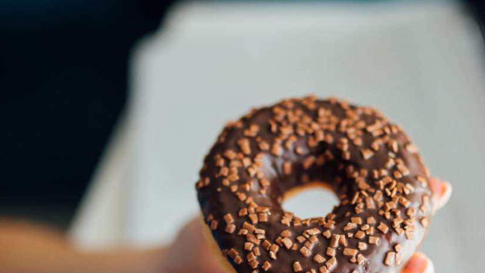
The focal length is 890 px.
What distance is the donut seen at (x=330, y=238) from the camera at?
32.7 cm.
